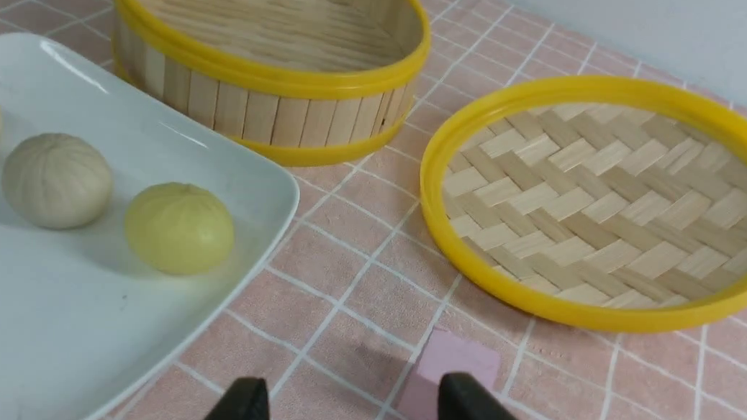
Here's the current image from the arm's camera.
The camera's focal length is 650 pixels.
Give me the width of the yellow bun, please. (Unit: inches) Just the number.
2.1
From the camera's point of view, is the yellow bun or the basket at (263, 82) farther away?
basket
